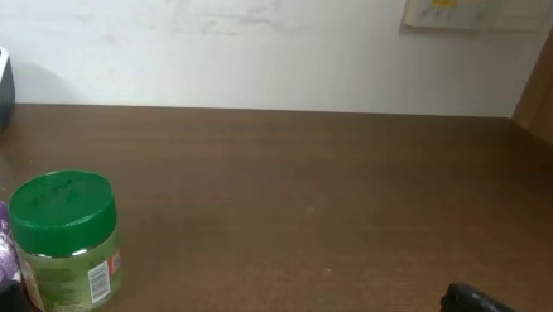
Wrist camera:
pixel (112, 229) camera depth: 267 millimetres
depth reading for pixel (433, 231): 427 millimetres
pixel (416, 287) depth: 353 millimetres
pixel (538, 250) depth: 426 millimetres
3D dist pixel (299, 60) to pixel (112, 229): 434 millimetres
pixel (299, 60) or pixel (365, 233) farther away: pixel (299, 60)
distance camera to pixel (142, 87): 594 millimetres
